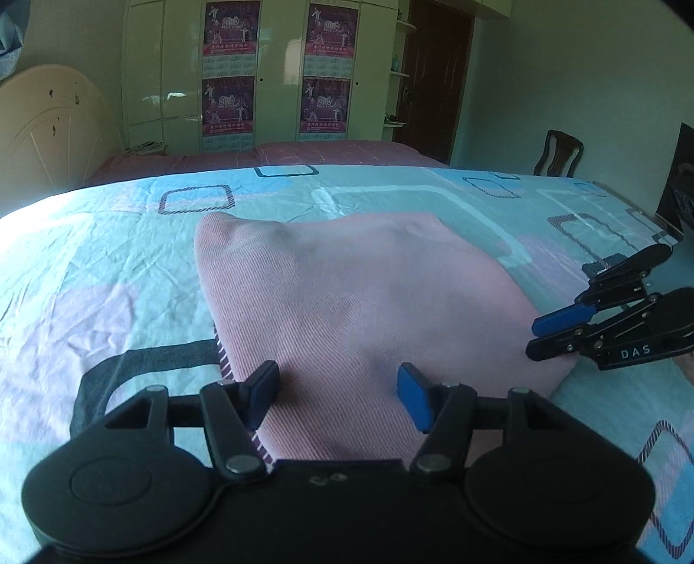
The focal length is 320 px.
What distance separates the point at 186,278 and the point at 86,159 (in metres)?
1.58

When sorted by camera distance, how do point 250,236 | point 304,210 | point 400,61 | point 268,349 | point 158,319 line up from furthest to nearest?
1. point 400,61
2. point 304,210
3. point 250,236
4. point 158,319
5. point 268,349

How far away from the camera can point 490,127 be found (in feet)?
9.56

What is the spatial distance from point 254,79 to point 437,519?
2.61 metres

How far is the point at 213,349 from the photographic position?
208 millimetres

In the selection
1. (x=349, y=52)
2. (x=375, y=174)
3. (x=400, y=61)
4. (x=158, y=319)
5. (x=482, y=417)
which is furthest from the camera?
(x=400, y=61)

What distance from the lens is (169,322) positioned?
0.22 m

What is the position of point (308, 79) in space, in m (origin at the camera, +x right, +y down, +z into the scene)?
(-0.241, -1.665, 2.105)

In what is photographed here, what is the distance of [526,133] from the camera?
8.173 feet

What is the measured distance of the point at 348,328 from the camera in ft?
0.60

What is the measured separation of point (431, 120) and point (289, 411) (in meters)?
3.76

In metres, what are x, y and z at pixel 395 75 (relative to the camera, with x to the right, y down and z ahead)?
(0.533, -2.102, 2.559)

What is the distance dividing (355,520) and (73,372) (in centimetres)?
22.1

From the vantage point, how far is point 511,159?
2768 mm

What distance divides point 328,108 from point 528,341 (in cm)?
260.9

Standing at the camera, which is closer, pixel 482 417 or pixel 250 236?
pixel 482 417

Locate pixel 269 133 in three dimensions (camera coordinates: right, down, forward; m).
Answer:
(-0.549, -1.256, 2.274)

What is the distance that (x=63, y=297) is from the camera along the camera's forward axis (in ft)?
0.72

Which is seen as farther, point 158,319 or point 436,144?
point 436,144

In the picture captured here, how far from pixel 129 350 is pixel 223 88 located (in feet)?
7.99

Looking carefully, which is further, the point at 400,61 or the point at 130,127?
the point at 400,61

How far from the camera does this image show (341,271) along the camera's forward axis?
9.01 inches

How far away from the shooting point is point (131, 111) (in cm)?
174.5
